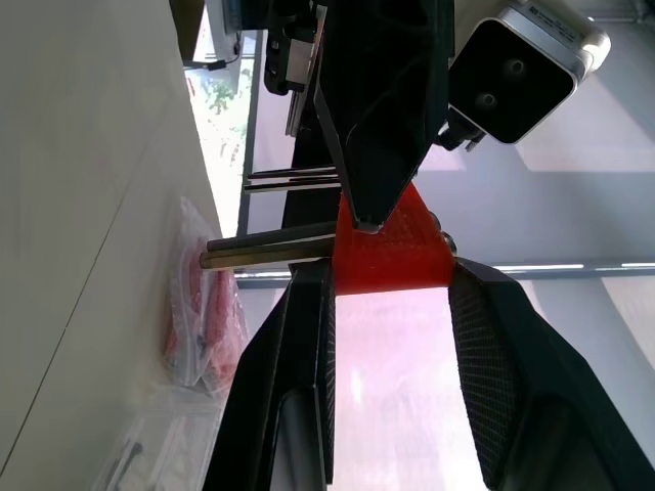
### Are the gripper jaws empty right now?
No, there's a red piece between them.

### Tell me the distance from the viewpoint to the point at 288,300.
7.6 cm

### Which one is more distant from the lens: the point at 190,229 or the point at 548,325?
the point at 190,229

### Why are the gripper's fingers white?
They're actually black.

### Less than 7 cm between the lens and the point at 451,119?
no

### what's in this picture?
A black gripper holds a red object with metal rods sticking out of it, with clear plastic bags on a pale surface and a boxy device with a dark face nearby.

### How far off is the red block located at 394,251 from whoever took this picture?
9.6 cm

